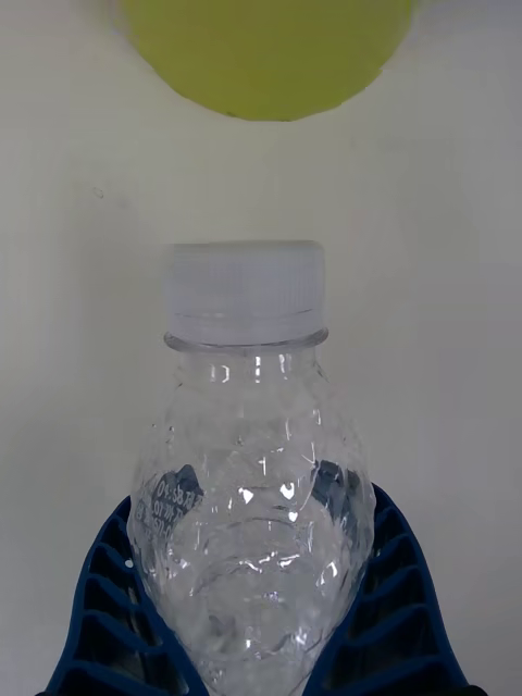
camera range to point (x=246, y=158) - 230 millimetres
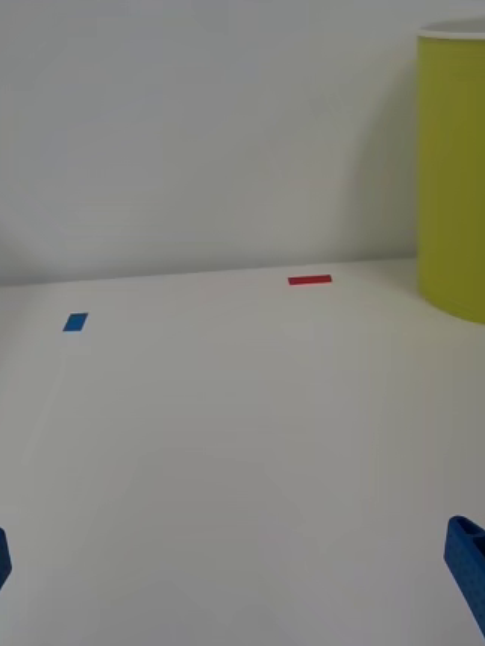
camera range to point (x=230, y=182) - 638 millimetres
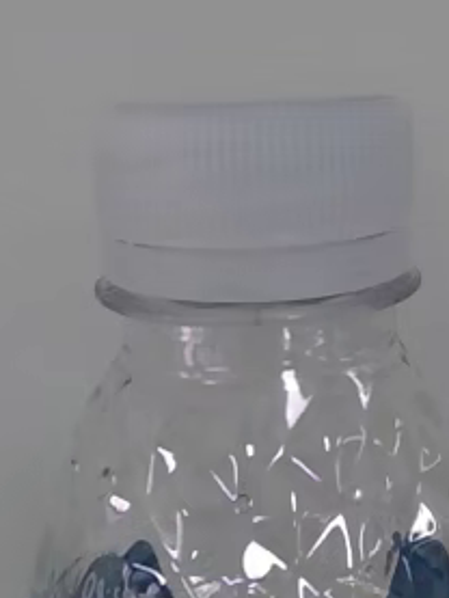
camera range to point (x=132, y=96) - 244 millimetres
